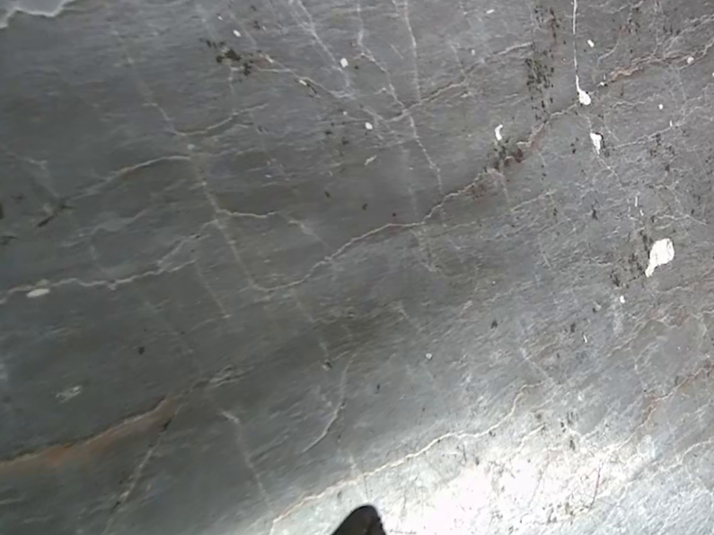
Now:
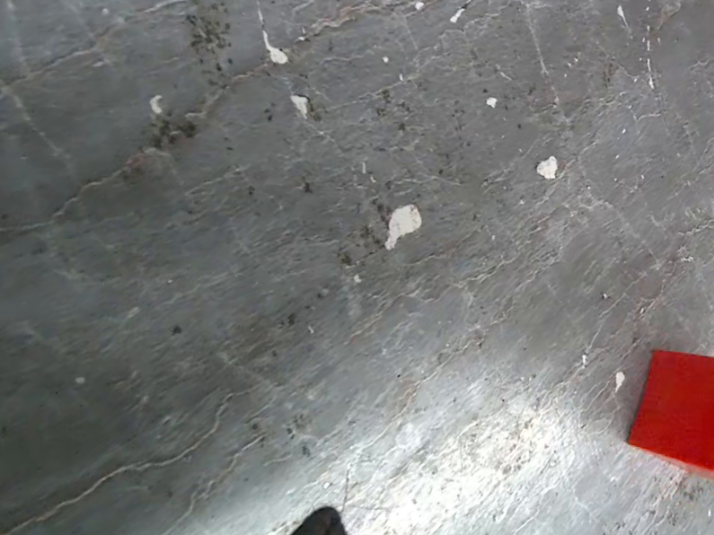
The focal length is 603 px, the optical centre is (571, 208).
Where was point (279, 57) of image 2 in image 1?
[585, 99]
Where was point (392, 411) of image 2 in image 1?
[636, 421]
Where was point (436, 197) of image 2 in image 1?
[687, 233]
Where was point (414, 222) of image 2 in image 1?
[668, 254]
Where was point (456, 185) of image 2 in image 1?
[703, 225]
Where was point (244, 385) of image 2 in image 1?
[535, 379]
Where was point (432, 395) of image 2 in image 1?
[668, 413]
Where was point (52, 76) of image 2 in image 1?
[434, 103]
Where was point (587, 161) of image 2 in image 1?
out of view
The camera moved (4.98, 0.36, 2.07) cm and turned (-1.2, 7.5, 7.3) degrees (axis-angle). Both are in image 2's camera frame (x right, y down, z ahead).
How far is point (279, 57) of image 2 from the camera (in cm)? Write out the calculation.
Same point in image 1: (585, 99)
Lens distortion: small, but non-square pixels can throw off triangulation
Depth by eye ≈ 14.9 cm
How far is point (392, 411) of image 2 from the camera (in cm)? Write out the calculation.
Same point in image 1: (636, 421)
Lens distortion: small, but non-square pixels can throw off triangulation
Depth by eye ≈ 15.7 cm
